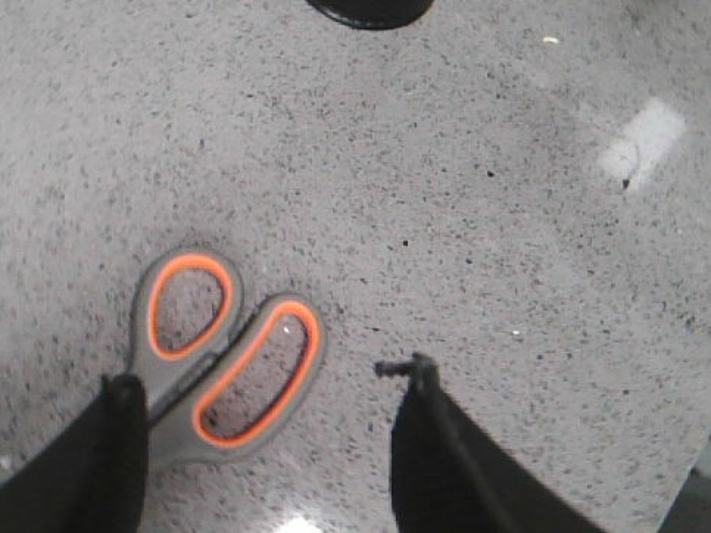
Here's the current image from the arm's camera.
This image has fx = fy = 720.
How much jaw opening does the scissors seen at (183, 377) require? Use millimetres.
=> 70 millimetres.
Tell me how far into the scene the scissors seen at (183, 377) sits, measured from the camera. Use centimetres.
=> 27.2 centimetres.
